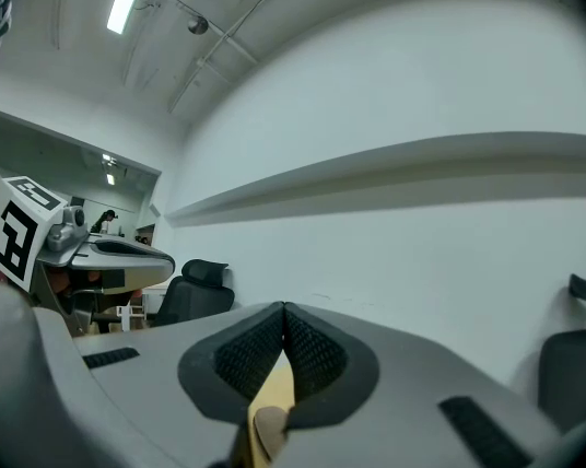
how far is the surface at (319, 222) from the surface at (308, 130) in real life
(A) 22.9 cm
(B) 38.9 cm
(B) 38.9 cm

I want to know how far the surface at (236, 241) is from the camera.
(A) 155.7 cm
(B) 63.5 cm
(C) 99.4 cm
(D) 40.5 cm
(C) 99.4 cm

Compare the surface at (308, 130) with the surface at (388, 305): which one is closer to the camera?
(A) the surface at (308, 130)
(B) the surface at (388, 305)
(B) the surface at (388, 305)

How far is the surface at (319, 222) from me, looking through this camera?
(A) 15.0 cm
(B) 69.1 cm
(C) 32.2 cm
(B) 69.1 cm

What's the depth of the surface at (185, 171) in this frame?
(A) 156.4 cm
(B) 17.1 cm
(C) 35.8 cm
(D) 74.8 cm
(A) 156.4 cm

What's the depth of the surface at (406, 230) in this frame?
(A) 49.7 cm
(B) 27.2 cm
(A) 49.7 cm

